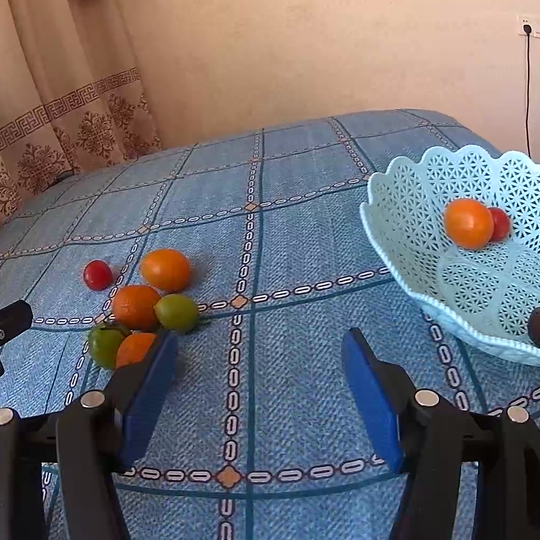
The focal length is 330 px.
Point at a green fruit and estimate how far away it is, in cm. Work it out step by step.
Position in the image: (175, 310)
Opposite edges: (162, 297), (192, 327)
Size in the image = √((192 − 162)² + (327 − 297)²) = 42 px
Real size ≈ 3.0 cm
Distance from the camera = focal length × real size ÷ size in the image = 330 × 3.0 ÷ 42 = 23.6 cm
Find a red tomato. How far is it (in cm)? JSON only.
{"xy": [98, 274], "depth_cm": 28.4}
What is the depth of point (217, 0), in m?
0.857
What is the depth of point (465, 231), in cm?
19.8
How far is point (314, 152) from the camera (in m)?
0.413
